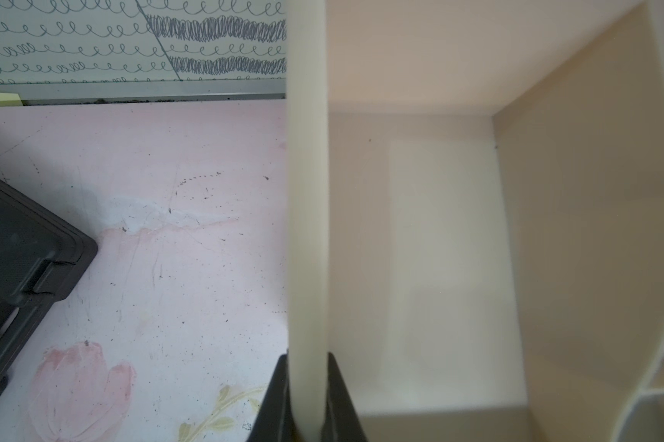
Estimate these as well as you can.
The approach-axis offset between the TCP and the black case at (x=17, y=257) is 14 cm.
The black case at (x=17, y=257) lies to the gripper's left.
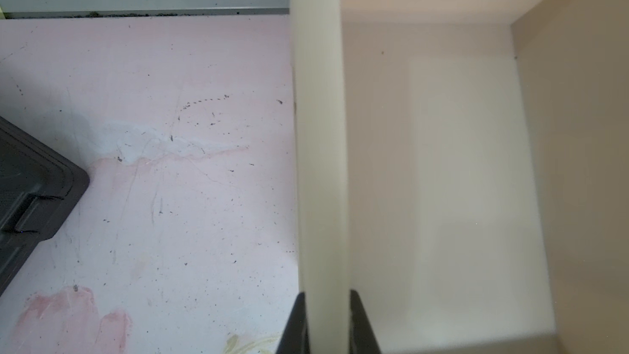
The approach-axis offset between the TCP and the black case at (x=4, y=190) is 14 cm.
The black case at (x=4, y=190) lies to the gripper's left.
